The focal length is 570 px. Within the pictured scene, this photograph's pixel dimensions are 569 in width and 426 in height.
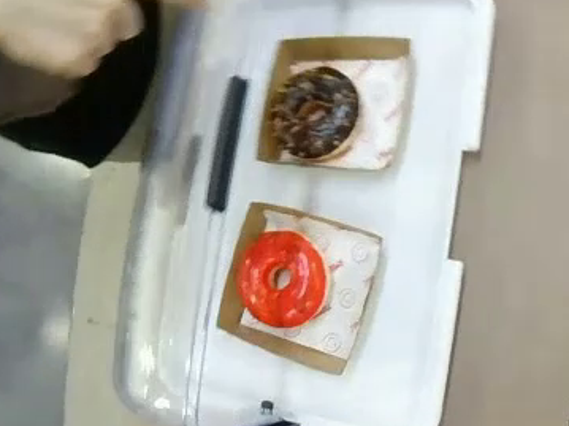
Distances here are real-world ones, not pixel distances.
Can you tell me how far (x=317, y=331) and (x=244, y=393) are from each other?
0.327 feet

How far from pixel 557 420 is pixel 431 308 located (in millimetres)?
152

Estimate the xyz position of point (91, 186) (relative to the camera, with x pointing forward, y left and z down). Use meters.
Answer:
(1.894, 0.662, -0.099)

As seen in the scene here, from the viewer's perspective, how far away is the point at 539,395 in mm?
446

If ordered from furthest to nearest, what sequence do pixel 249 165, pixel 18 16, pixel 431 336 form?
pixel 249 165 > pixel 431 336 > pixel 18 16

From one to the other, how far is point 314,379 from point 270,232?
0.148 metres

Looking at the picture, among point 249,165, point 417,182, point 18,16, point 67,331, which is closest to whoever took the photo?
point 18,16

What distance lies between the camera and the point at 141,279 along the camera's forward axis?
43.0cm

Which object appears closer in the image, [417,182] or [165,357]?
[165,357]

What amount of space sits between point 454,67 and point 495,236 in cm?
16.7

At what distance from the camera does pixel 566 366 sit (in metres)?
0.439

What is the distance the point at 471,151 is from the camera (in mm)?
506

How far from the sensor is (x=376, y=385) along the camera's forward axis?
1.657ft

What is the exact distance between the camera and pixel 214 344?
58.5 centimetres

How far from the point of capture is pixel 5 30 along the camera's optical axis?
319 millimetres

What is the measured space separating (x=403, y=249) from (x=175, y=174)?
0.225 metres

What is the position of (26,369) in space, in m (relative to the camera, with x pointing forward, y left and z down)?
(1.951, 0.981, 0.559)

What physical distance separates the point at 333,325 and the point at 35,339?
1.744 meters

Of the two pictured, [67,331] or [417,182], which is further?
[67,331]

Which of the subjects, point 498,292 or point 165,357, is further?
point 498,292

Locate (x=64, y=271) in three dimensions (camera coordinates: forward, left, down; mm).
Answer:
(1919, 779, 192)

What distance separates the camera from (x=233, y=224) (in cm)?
60.3

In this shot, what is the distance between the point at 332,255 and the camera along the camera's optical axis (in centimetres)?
54.2
